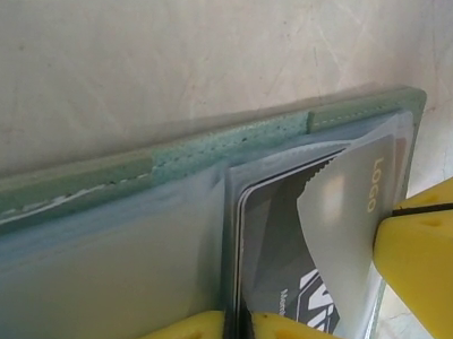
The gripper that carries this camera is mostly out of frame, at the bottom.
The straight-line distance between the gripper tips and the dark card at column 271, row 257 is 1.8 centimeters.
